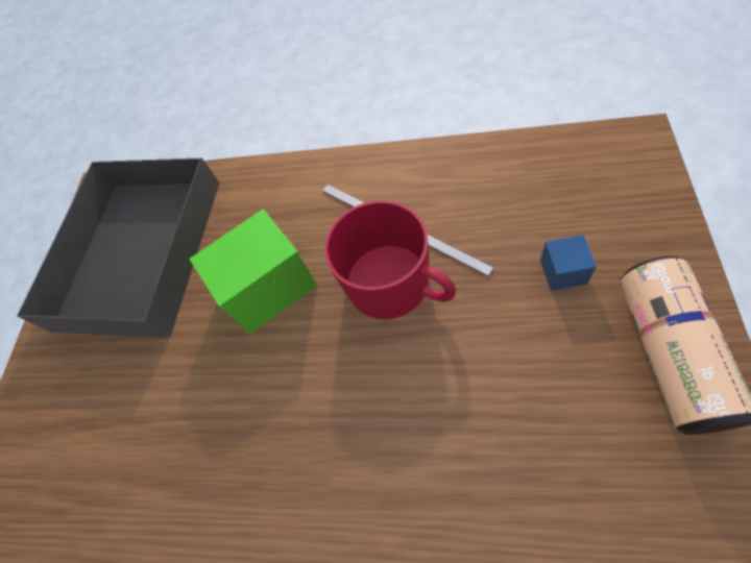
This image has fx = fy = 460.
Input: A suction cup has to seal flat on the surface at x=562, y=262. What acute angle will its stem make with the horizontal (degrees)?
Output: About 90°.
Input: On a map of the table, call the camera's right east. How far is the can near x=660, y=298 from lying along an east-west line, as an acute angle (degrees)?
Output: About 85°.
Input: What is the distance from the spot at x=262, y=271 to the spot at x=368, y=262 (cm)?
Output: About 11 centimeters.
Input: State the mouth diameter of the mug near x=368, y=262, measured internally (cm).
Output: About 9 centimeters.
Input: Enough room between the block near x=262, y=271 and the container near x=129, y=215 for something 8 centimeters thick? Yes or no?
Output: No.
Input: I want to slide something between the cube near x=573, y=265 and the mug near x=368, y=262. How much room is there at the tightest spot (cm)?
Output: About 9 centimeters.
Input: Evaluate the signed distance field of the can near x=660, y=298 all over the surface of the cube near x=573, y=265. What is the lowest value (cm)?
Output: About 2 centimeters.
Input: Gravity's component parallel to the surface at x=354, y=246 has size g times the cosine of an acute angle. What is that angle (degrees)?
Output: About 4°.
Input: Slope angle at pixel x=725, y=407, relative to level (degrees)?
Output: About 8°.
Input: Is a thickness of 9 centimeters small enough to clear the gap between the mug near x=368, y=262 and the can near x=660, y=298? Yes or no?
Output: Yes.
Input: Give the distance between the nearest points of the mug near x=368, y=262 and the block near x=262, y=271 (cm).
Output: About 3 centimeters.
